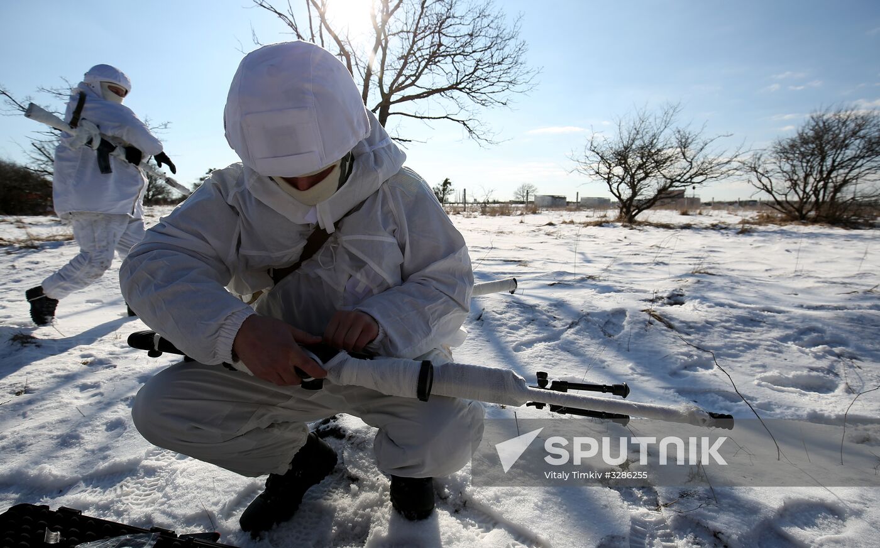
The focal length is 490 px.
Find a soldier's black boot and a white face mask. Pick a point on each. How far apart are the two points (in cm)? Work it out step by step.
Soldier's black boot: at (288, 486), depth ~ 100.7 cm
White face mask: at (315, 190), depth ~ 93.5 cm
Difference across the image ~ 60.7 cm
Depth difference = 100.7 - 93.5 = 7.2 cm
Total distance = sqrt(difference across the image**2 + depth difference**2) = sqrt(60.7**2 + 7.2**2) = 61.1 cm
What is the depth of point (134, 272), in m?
0.888
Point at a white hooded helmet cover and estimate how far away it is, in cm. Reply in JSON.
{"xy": [292, 109], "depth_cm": 84.8}
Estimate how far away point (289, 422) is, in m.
1.036
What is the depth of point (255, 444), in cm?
95.9
